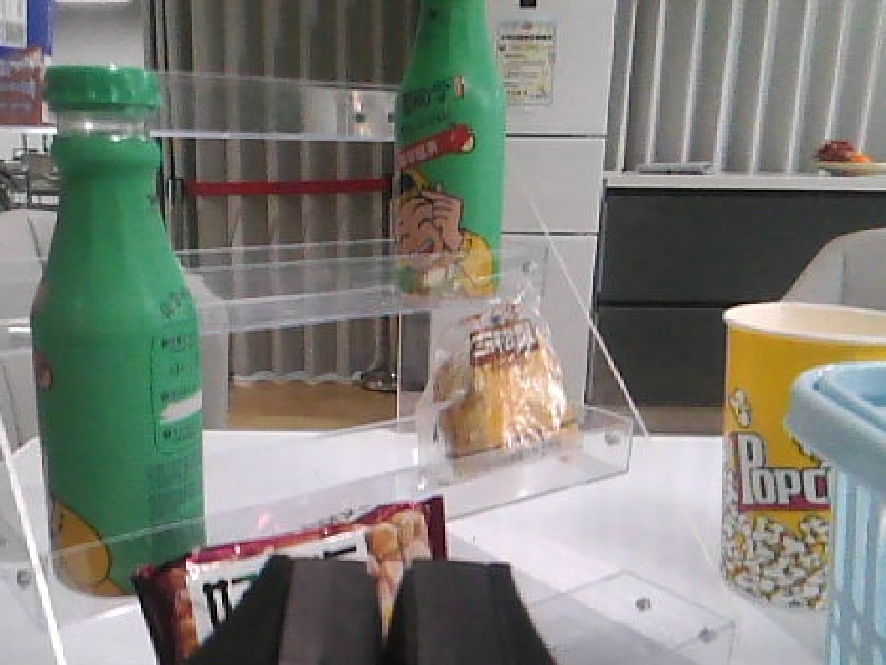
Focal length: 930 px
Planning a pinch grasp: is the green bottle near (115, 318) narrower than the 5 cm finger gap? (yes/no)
No.

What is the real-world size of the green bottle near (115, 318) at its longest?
Measured along its longest side, the green bottle near (115, 318) is about 20.2 cm.

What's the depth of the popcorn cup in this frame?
The popcorn cup lies at roughly 58.3 cm from the camera.

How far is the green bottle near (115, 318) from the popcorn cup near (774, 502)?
Measured point to point, the green bottle near (115, 318) and the popcorn cup near (774, 502) are 42.2 cm apart.

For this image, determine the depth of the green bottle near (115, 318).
The green bottle near (115, 318) lies at roughly 35.8 cm from the camera.

